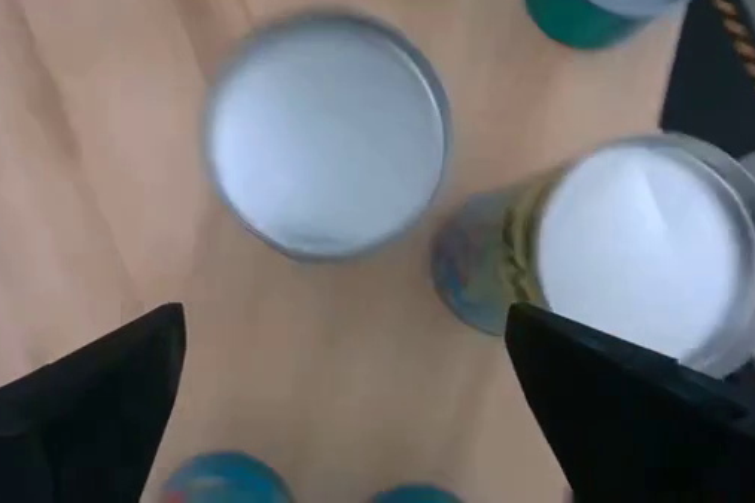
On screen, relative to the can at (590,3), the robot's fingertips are lower.
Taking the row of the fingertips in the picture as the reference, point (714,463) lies below it.
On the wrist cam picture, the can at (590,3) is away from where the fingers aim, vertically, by 78mm up.
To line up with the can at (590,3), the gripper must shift right.
